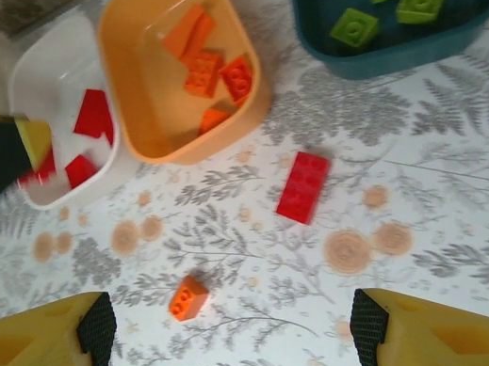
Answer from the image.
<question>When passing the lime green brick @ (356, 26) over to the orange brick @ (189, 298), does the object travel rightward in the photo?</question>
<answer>no</answer>
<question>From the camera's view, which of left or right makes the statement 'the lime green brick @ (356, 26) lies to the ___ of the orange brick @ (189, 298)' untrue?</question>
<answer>left</answer>
